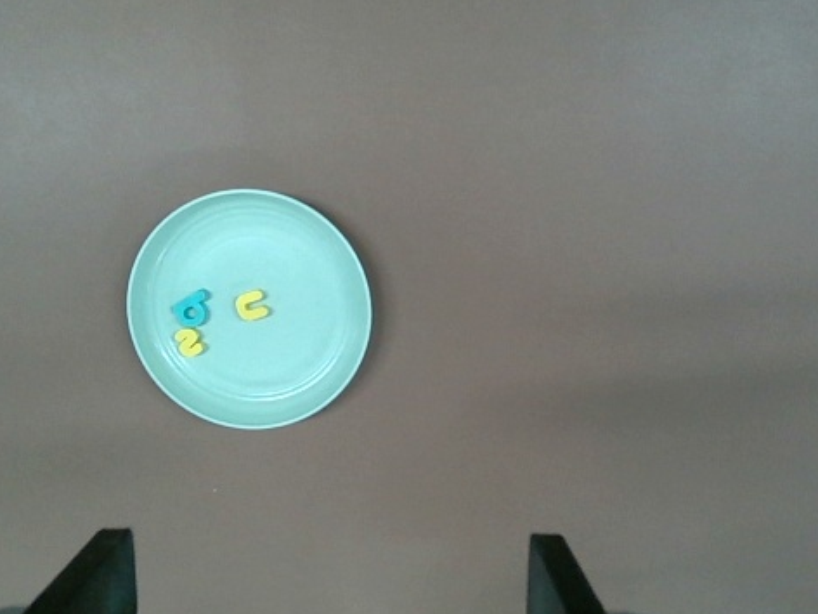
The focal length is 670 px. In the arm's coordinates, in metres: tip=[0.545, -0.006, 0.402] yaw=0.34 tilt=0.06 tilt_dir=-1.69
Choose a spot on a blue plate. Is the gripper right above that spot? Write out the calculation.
Blue plate: pixel (267, 370)
Spot straight below the gripper: (377, 293)
Gap right in the picture ≈ -0.095 m
Gap up in the picture ≈ -0.066 m
Picture right, in the arm's axes = (cos(yaw), sin(yaw)) = (cos(0.34), sin(0.34)) = (0.943, 0.333)
Picture up, in the arm's axes = (-sin(yaw), cos(yaw)) = (-0.333, 0.943)
Move = gap right × picture right + gap up × picture up = -0.095 × (0.943, 0.333) + (-0.066) × (-0.333, 0.943) = (-0.068, -0.094) m
New position = tip + move = (0.545, -0.006) + (-0.068, -0.094) = (0.477, -0.100) m
Distance to move = √((-0.068)² + (-0.094)²) = 0.116 m
Lined up (within 0.02 m)? 0.116 ≥ 0.02, so no
